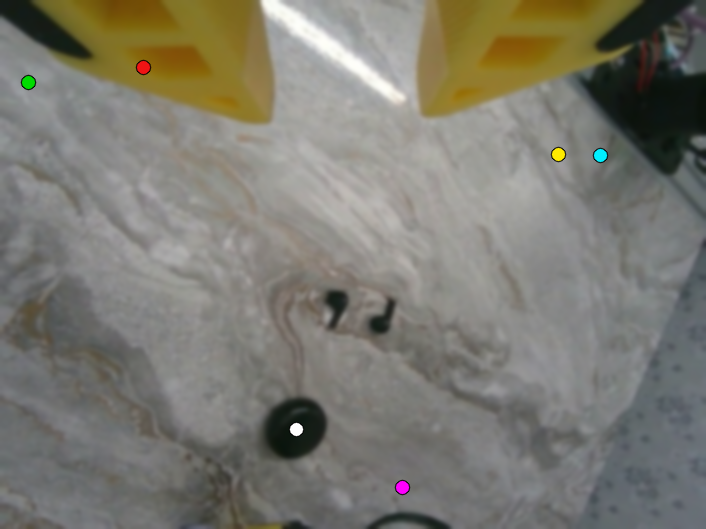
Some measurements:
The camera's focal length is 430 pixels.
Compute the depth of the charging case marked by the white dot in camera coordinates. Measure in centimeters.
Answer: Seen from the camera, the charging case marked by the white dot lies at a depth of 33.1 cm.
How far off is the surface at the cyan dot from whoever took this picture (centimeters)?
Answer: Along the camera's viewing axis, the surface at the cyan dot is 46.5 cm out.
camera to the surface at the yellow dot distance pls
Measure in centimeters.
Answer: The range from the camera to the surface at the yellow dot is 43.3 cm.
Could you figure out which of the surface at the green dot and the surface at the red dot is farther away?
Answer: Ranking the surface at the green dot and the surface at the red dot by depth, the farther comes out as the surface at the green dot.
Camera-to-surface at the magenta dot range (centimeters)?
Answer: The z-distance from the camera to the surface at the magenta dot is 42.8 cm.
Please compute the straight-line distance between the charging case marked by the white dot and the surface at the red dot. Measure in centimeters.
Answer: The distance from the charging case marked by the white dot to the surface at the red dot is 30.8 cm.
